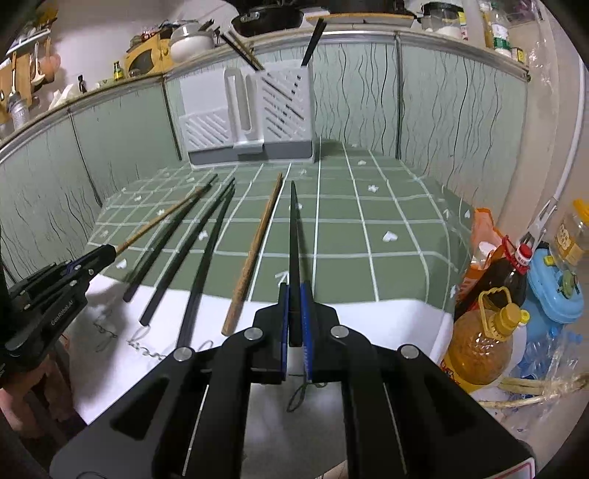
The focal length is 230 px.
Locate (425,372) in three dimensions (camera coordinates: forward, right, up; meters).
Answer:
(0.055, 0.044, -0.045)

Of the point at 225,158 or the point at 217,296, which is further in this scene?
the point at 225,158

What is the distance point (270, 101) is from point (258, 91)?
0.026m

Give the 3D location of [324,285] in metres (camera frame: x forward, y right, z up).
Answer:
(0.171, 0.025, -0.039)

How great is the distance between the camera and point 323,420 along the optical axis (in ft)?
0.301

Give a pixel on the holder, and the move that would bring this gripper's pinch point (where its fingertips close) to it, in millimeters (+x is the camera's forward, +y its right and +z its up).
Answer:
[250,122], offset (207, -69, 224)

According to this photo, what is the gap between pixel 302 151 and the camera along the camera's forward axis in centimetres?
35.7

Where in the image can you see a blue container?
(556, 291)

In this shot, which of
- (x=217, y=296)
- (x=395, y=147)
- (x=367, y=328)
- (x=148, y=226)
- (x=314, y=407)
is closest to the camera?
(x=314, y=407)

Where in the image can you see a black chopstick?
(293, 236)

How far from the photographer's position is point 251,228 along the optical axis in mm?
235

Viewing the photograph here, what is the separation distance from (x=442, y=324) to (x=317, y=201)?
19.6cm

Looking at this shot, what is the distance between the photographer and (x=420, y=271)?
0.549 ft

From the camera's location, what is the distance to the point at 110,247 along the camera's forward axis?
167 millimetres

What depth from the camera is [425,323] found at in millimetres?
152

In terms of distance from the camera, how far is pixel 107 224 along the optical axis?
282 millimetres

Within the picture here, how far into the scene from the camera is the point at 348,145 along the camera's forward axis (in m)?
0.438

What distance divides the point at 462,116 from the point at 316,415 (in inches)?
28.46

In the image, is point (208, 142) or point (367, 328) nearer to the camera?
point (367, 328)

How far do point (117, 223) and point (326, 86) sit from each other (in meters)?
0.629
